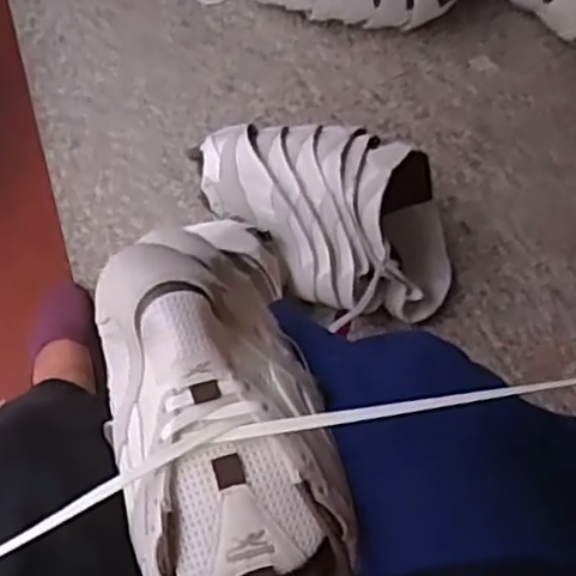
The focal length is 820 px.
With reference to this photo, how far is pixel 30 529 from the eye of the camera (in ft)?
1.376

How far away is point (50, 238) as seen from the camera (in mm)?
1031

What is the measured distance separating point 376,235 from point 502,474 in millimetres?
468

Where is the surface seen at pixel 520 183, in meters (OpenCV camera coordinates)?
(0.302, -0.133, 1.118)

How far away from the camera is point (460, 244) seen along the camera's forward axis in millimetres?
1062

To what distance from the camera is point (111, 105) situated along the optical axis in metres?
1.153

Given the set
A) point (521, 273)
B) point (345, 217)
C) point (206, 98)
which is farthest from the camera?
point (206, 98)

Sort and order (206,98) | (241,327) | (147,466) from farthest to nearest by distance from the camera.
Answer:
(206,98), (241,327), (147,466)

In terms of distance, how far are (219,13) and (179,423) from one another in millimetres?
934

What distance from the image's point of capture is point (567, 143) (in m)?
1.145

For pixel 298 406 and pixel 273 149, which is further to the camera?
pixel 273 149

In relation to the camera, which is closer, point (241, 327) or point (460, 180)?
point (241, 327)

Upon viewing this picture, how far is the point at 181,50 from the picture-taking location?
3.960ft

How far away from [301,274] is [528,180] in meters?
0.368

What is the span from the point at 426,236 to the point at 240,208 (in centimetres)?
23.5

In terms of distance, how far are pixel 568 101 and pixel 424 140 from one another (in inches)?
8.44

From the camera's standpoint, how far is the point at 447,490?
46.7 centimetres

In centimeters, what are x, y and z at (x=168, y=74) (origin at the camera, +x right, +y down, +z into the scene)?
(-16.8, -29.4, 118.4)

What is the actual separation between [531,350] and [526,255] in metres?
0.137

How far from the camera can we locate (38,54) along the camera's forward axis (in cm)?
119.5

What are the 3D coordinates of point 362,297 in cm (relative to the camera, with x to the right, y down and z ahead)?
(8.3, 1.2, 93.5)

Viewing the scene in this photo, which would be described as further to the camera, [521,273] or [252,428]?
[521,273]

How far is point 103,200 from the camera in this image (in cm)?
107.3
